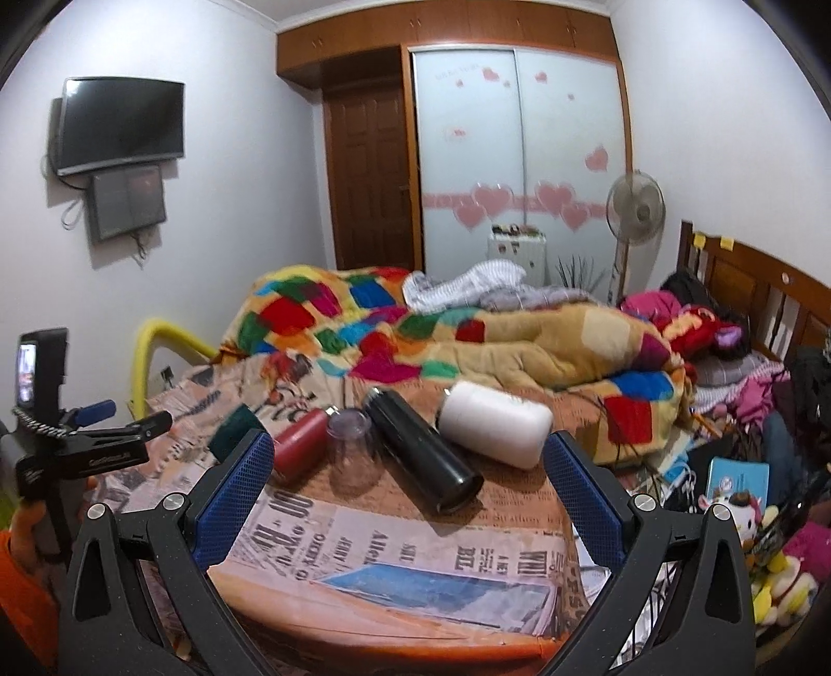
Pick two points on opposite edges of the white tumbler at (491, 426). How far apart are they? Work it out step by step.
True size ≈ 7.9 cm
Endpoints: (482, 454), (504, 392)
Apparent size = √((504 - 482)² + (454 - 392)²) = 66 px
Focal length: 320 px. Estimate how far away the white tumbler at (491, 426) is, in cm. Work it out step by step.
Depth = focal length · true size / apparent size = 320 · 7.9 / 66 = 38.3 cm
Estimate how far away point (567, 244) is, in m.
1.919
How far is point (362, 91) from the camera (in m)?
2.204
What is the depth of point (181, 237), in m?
1.261
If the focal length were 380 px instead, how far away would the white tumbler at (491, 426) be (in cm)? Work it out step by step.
Depth = focal length · true size / apparent size = 380 · 7.9 / 66 = 45.5 cm
